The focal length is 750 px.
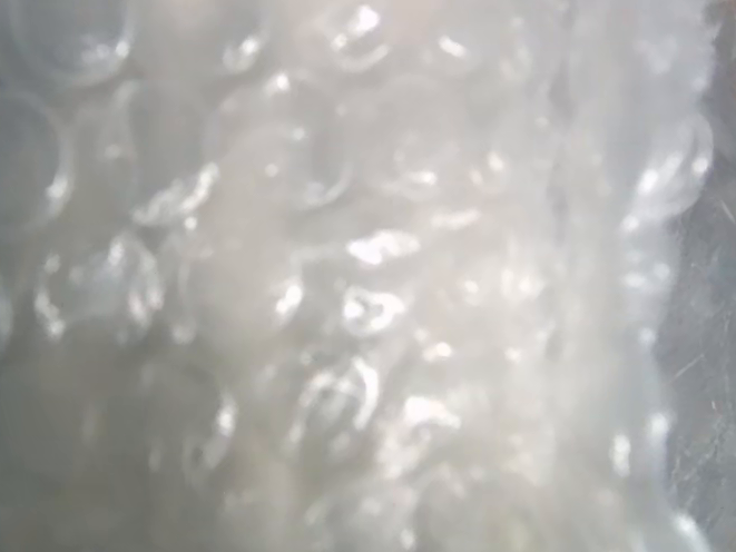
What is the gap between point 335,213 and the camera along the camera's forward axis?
0.195 ft

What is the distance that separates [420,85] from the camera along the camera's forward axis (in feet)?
0.20

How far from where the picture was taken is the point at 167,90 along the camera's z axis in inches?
2.19

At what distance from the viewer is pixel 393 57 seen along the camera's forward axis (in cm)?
5.9

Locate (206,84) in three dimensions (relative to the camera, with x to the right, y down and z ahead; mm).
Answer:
(-13, -14, 56)

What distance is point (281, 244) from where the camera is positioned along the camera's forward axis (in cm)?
5.9

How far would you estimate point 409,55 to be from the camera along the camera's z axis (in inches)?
2.32

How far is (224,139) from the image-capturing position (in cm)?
5.7

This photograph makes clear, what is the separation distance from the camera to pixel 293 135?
0.188 feet

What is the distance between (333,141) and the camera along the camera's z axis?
0.06 metres
